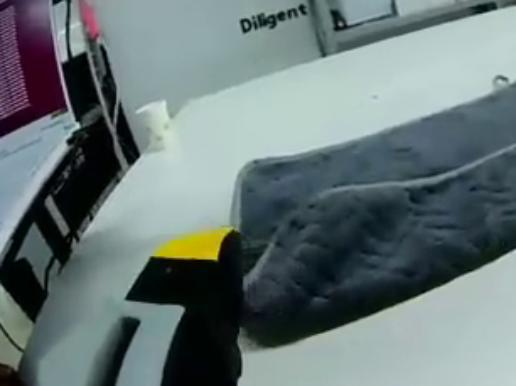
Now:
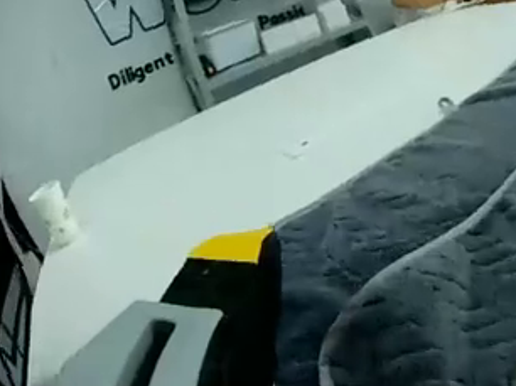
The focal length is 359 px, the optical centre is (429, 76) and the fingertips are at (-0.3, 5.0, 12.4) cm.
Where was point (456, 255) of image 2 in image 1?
[397, 198]
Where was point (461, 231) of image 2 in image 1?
[417, 185]
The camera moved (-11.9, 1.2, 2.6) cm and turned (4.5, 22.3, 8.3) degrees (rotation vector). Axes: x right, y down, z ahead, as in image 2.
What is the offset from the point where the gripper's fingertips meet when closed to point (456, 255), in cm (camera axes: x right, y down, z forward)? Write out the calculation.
Same point in image 1: (397, 198)
Lens distortion: noticeable, but triangulation still works here
With the camera's turn undone = (397, 198) rotated by (-4.5, -22.3, -8.3) degrees = (264, 262)
Shift in x = 264 - 456 = -192 px
Pixels from centre = 264 - 429 = -165 px
Depth = (focal length * move right - pixels from centre * move ahead) / shift = (359 * (-11.9) - (-165) * 2.6) / (-192) = (-4272.1 - (-429)) / (-192) = -3843.1 / (-192) = 20.0 cm
Right of the camera ≈ 1.6 cm
Down from the camera ≈ 11.0 cm
Offset = (right, down, depth) - fingertips = (1.6, 11.0, 20.0) - (-0.3, 5.0, 12.4) = (1.9, 6.0, 7.6) cm
Between the fingers? no
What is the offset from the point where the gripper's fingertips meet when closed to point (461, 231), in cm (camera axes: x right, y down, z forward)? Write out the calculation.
Same point in image 1: (417, 185)
Lens distortion: noticeable, but triangulation still works here
With the camera's turn undone = (417, 185) rotated by (-4.5, -22.3, -8.3) degrees = (286, 240)
Shift in x = 286 - 461 = -175 px
Pixels from centre = 286 - 429 = -143 px
Depth = (focal length * move right - pixels from centre * move ahead) / shift = (359 * (-11.9) - (-143) * 2.6) / (-175) = (-4272.1 - (-371.8)) / (-175) = -3900.3 / (-175) = 22.3 cm
Right of the camera ≈ 2.1 cm
Down from the camera ≈ 10.4 cm
Offset = (right, down, depth) - fingertips = (2.1, 10.4, 22.3) - (-0.3, 5.0, 12.4) = (2.4, 5.4, 9.9) cm
Between the fingers? no
